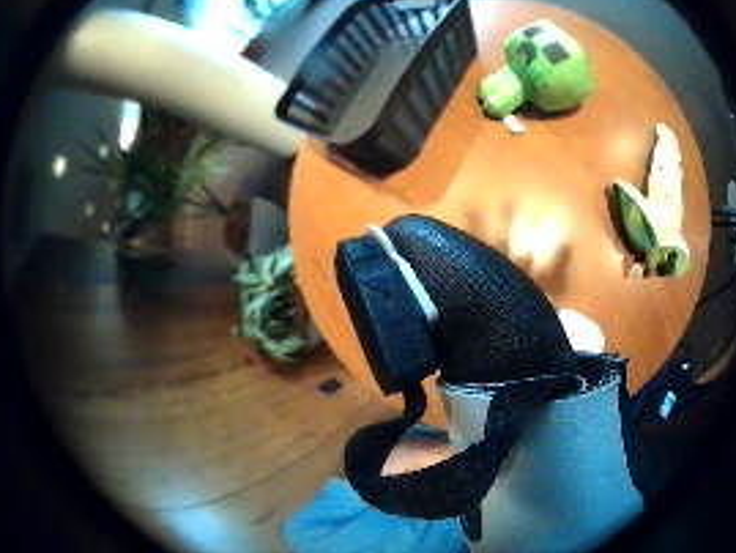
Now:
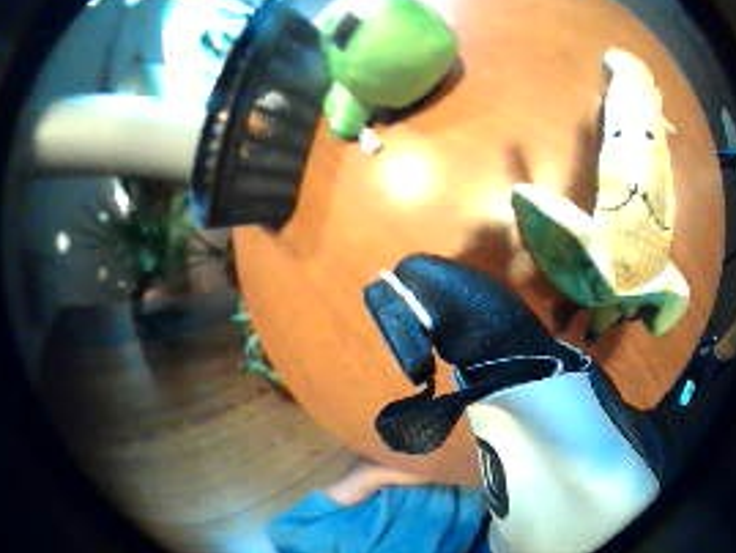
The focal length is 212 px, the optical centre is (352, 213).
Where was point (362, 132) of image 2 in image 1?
[507, 115]
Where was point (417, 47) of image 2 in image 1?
[574, 83]
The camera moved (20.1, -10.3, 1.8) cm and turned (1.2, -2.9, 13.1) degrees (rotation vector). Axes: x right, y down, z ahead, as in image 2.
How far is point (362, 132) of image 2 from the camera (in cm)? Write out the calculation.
In image 1: (507, 115)
Lens distortion: too large to triangulate
Estimated depth: about 23.8 cm
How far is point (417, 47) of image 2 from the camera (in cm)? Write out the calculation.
In image 1: (574, 83)
Lens distortion: too large to triangulate
Estimated depth: about 12.8 cm
